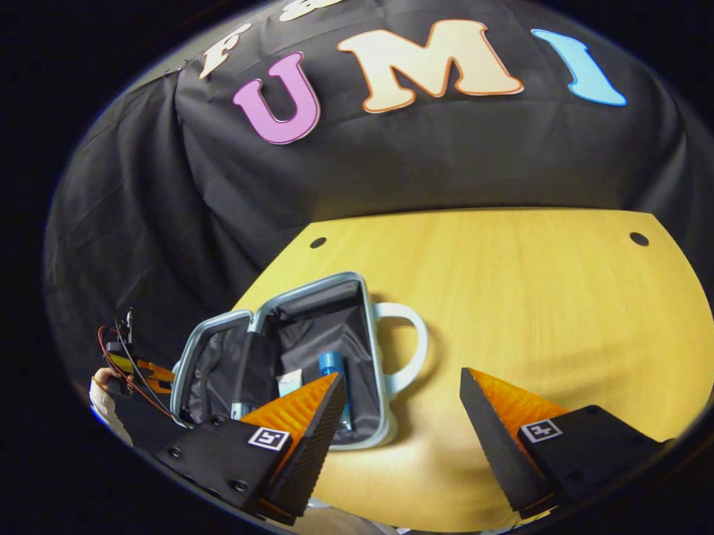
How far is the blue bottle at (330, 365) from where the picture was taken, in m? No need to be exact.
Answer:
I'd say 0.33 m.
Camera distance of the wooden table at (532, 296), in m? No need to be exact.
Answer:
I'd estimate 0.31 m.
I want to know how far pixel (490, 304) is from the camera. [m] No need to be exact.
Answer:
Close to 0.34 m.
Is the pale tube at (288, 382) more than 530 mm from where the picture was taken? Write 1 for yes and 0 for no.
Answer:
0
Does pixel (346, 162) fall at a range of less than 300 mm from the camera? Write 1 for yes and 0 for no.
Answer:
0
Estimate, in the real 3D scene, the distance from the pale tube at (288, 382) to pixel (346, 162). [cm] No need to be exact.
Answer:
Roughly 58 cm in a straight line.
